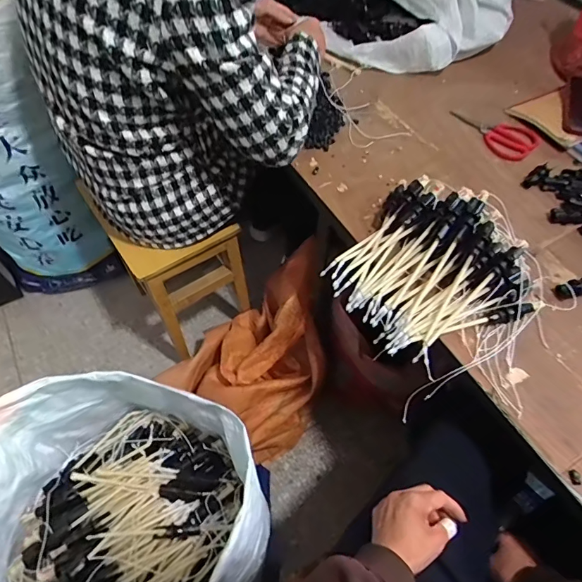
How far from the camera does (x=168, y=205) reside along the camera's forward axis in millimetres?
763

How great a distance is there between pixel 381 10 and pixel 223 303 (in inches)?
34.30

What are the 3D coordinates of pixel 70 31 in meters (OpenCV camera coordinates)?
(-0.275, -0.323, 0.532)

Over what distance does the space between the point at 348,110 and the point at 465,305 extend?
17.79 inches

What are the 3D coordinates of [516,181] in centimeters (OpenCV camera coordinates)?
(37.1, -18.0, 70.1)

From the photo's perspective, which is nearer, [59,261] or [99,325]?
[59,261]

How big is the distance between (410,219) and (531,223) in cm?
23.3

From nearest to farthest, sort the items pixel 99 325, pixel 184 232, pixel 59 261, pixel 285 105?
1. pixel 285 105
2. pixel 184 232
3. pixel 59 261
4. pixel 99 325

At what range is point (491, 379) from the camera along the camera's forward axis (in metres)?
0.521

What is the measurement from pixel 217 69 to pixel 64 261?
0.819 meters

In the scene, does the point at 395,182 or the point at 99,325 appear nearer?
the point at 395,182

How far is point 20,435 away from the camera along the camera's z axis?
0.640 m

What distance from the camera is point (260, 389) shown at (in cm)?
95.0

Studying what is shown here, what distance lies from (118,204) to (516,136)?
722mm

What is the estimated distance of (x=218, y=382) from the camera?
101.9cm

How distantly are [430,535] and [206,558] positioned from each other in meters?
0.343

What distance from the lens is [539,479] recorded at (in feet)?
1.546

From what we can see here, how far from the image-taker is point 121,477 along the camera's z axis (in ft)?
2.221

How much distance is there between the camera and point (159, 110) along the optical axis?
64.4 cm

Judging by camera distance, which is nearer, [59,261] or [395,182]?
[395,182]

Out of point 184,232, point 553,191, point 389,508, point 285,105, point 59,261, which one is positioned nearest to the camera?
point 389,508

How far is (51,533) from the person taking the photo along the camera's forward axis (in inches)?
24.18

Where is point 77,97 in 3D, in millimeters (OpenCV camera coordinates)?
(-297, -269, 593)
